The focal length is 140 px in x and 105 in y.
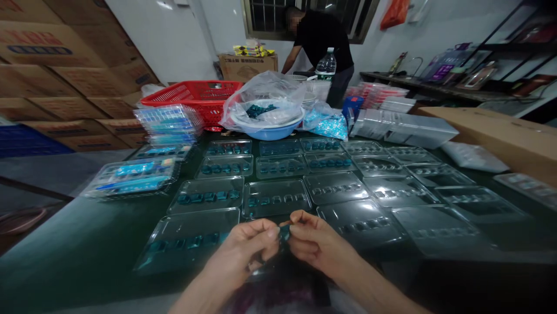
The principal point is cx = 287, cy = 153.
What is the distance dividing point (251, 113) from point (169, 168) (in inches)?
13.57

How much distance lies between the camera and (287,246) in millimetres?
197

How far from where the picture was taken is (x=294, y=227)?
0.200 m

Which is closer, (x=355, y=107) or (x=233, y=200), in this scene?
(x=233, y=200)

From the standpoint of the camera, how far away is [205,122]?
54.5 centimetres

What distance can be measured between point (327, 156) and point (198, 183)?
0.401 m

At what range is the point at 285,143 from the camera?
532mm

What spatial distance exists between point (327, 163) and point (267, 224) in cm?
29.7

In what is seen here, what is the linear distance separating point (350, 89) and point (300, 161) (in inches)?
34.64

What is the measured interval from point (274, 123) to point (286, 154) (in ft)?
0.477

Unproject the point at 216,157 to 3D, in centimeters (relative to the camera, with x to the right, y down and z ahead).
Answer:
(-23.3, 1.6, 45.2)

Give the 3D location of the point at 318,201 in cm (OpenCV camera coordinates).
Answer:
(7.2, 14.9, 32.4)

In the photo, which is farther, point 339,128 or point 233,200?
point 339,128

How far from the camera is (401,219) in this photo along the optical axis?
30.2cm

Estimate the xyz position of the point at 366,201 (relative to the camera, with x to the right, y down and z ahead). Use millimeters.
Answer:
(188, 152, 329)

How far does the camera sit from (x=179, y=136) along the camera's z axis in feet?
1.553

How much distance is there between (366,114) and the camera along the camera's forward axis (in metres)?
0.569

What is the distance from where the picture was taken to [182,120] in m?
0.460

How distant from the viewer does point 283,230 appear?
0.658 ft

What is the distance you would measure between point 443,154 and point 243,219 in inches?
28.72
